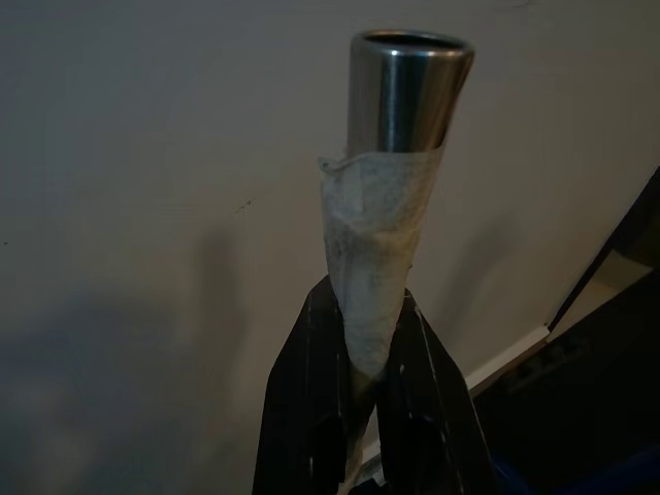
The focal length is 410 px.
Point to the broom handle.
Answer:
(397, 154)

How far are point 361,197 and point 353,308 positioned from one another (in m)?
0.019

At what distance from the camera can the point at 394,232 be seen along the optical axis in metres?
0.063

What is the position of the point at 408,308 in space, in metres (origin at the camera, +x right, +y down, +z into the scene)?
(0.016, 0.012, 0.083)

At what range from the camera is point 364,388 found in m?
0.075

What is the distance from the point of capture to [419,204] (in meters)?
0.063

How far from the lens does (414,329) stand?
79mm

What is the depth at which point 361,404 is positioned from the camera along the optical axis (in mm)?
76

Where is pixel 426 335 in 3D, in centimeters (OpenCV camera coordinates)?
(1.8, 1.6, 7.8)

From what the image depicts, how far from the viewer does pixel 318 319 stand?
0.255 ft

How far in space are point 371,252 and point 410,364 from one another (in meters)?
0.022

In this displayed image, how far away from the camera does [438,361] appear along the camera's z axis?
7.3cm

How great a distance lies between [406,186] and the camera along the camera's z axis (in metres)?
0.060
